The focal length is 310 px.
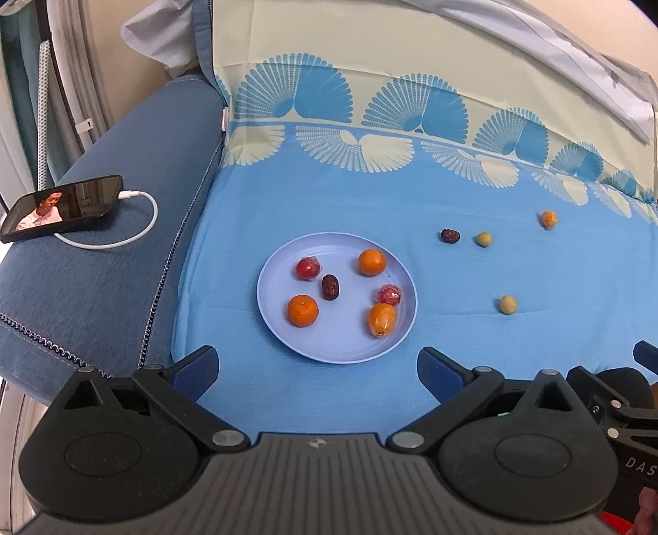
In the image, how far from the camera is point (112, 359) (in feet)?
0.735

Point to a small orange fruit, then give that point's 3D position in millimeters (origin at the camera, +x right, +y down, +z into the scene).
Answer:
[548,218], at (482, -119, 507)

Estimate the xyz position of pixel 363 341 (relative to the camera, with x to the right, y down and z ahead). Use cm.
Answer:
(5.1, 7.9, 35.2)

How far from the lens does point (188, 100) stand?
48.7 cm

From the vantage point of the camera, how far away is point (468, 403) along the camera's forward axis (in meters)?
0.073

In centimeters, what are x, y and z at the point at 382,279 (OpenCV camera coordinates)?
(8.4, 0.6, 40.9)

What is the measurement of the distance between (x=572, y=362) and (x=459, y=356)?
21.2cm

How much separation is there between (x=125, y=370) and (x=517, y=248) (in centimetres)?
61.4

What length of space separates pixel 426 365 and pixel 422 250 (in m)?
0.361

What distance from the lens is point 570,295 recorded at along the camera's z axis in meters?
0.413

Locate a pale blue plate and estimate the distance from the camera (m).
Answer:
(329, 350), 0.343 m

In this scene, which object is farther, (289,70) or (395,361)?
(289,70)

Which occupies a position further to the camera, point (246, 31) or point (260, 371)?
point (246, 31)

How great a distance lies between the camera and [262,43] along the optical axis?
1.668 feet

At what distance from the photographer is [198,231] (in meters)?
0.428

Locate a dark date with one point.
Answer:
(449, 236)

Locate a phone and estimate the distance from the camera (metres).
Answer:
[62,208], 0.232 metres

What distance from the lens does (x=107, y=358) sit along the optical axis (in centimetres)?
21.9

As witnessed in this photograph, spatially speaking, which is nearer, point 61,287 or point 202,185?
point 61,287

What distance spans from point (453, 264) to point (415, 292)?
12.1cm

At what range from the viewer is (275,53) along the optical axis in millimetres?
525
